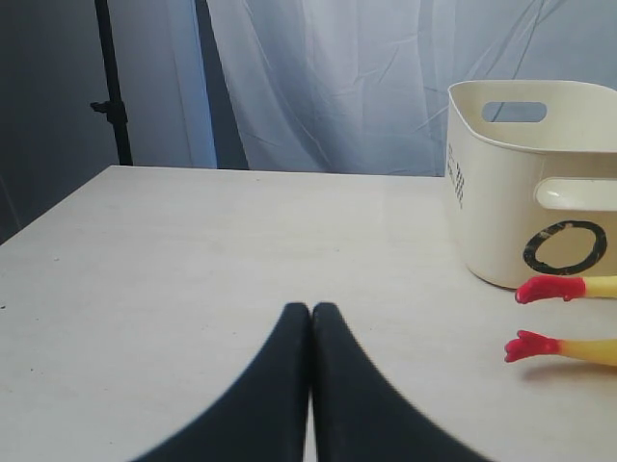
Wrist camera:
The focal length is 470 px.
How far are the surface at [613, 128] and the surface at [589, 133] from each other? Reply in plain English.
About 1.5 inches apart.
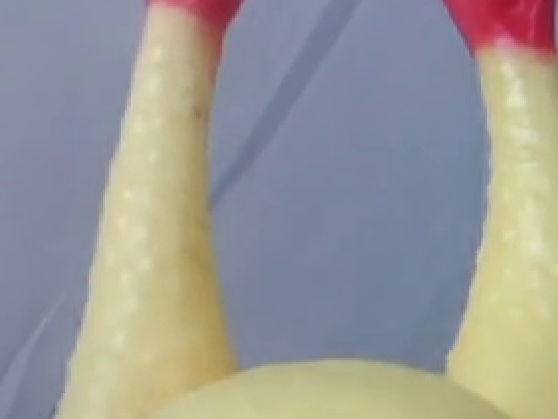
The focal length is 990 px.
How far are the surface at [453, 233] and the surface at [352, 334] from each other? Reply in plain English.
About 2.7 inches apart.
